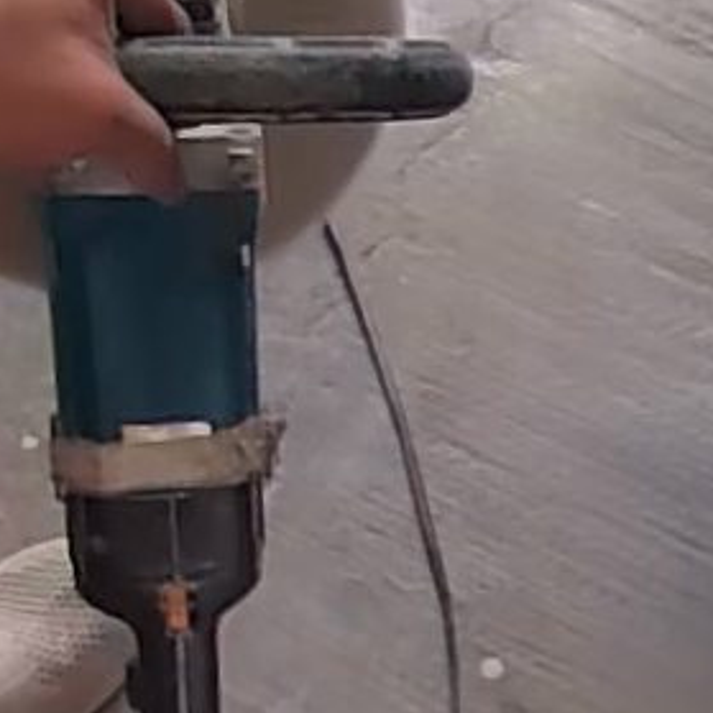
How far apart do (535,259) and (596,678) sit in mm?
303

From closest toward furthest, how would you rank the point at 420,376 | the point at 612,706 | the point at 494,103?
the point at 612,706 → the point at 420,376 → the point at 494,103

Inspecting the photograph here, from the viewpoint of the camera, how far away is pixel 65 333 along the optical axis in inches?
22.51

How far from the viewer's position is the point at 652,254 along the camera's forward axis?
105.0 centimetres

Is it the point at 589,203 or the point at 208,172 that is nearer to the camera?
the point at 208,172

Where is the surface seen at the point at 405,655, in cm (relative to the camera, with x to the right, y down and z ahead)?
(3.1, 18.8, 91.6)

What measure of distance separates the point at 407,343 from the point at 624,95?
10.47 inches

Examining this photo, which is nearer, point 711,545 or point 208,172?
point 208,172

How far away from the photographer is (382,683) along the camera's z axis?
90.9 cm

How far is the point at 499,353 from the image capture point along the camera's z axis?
1.01 m

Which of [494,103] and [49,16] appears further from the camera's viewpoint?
[494,103]

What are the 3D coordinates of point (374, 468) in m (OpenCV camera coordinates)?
(0.012, 0.075, 0.980)

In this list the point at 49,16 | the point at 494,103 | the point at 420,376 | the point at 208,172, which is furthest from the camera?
the point at 494,103

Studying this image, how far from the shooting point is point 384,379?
39.73 inches

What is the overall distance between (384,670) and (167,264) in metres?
0.43

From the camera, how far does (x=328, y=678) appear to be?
0.91 metres

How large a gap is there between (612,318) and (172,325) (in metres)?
0.51

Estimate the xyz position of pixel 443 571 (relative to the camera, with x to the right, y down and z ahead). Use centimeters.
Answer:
(5.6, 13.9, 94.5)

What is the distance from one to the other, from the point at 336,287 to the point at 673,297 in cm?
23.8

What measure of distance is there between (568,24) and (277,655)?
53.8 centimetres

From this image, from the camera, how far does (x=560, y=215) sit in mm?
1064

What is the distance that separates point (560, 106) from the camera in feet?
3.63

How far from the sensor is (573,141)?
1.09m
